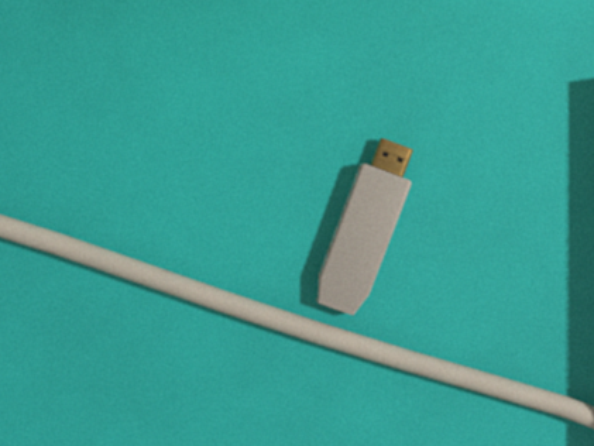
[request] What's the depth of the plug seen at [364, 229] in this frame?
Options: 8 inches | 1 inch | 2 inches | 4 inches
[reply] 8 inches
[request] Checking: how far is the surface at [154, 273] from my camera right now?
Options: 4 inches | 8 inches
[reply] 8 inches
[request] Report the depth value at the surface at [131, 240].
Options: 5 inches | 9 inches
[reply] 9 inches
[request] More than 20 inches between the camera and the surface at [536, 386]?
Options: Yes | No
[reply] No
[request] Estimate how far from the lens the surface at [234, 225] is.
Options: 9 inches | 5 inches
[reply] 9 inches
